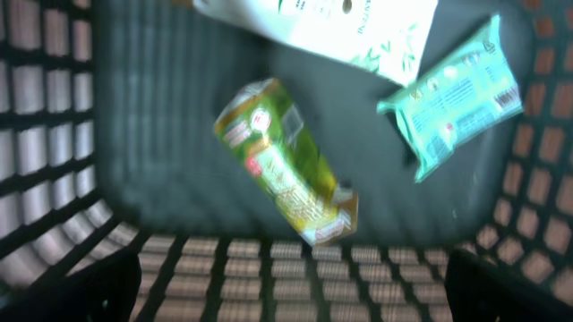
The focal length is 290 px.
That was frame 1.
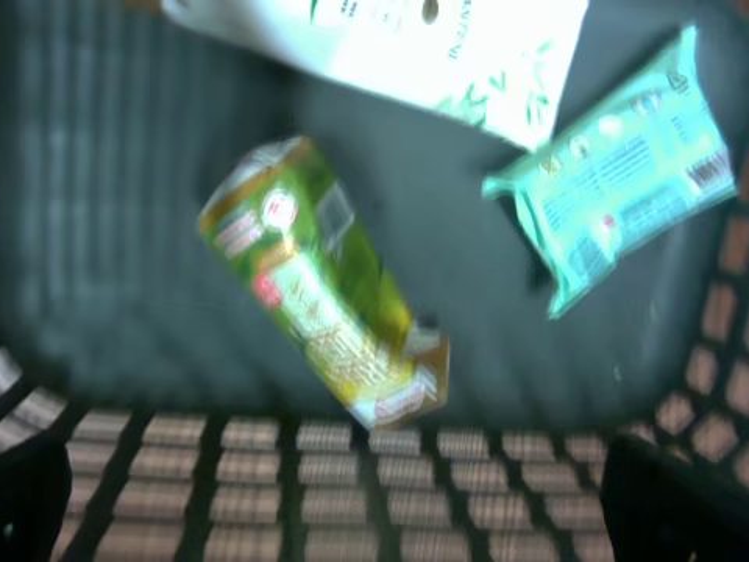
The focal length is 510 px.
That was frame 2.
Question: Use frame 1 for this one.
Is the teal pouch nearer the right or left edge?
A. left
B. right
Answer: B

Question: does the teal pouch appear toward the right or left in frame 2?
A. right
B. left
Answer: A

